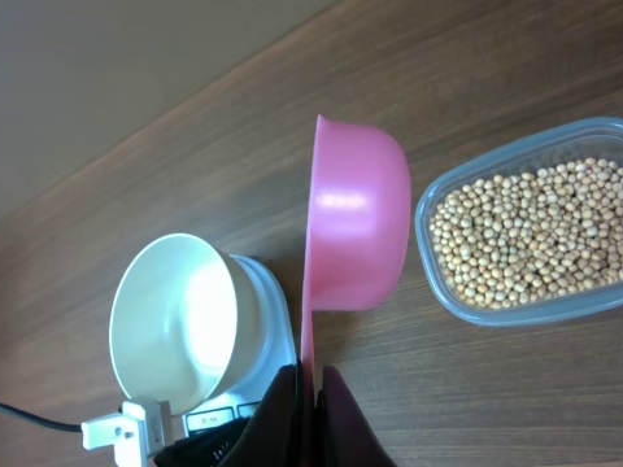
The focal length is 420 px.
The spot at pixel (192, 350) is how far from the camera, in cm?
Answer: 45.4 centimetres.
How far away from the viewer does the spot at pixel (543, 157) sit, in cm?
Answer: 29.7 centimetres.
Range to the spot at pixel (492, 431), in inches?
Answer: 12.9 inches.
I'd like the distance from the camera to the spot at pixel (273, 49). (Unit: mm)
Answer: 535 millimetres.
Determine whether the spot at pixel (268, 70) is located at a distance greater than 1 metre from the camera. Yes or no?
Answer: No.
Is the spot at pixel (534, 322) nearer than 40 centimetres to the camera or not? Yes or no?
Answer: Yes.
